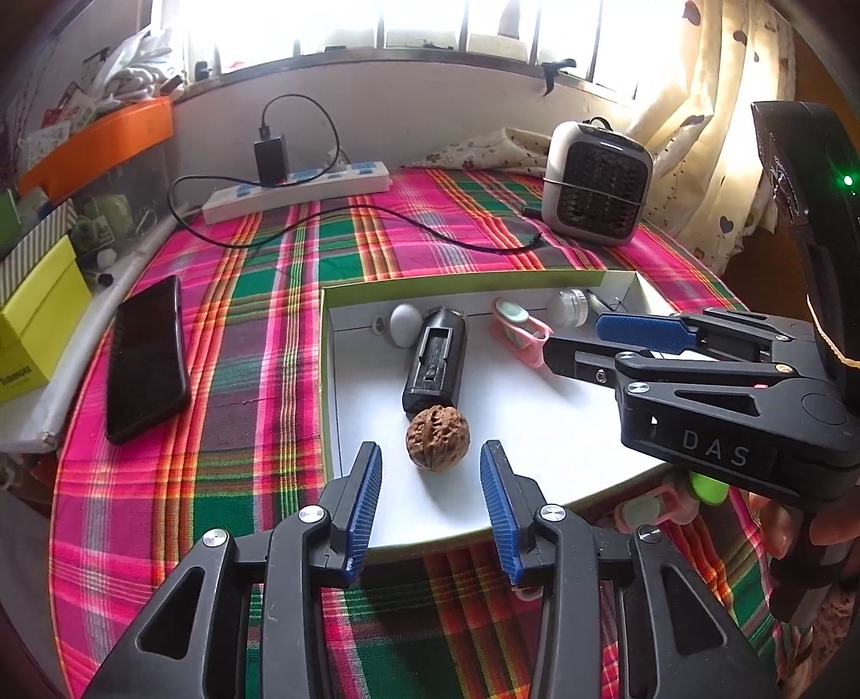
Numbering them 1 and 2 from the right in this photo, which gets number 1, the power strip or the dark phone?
The power strip.

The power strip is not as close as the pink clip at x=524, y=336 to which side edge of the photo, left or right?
Right.

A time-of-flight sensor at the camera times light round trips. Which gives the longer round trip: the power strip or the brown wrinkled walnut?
The power strip.

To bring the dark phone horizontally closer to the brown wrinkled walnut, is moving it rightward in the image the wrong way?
No.

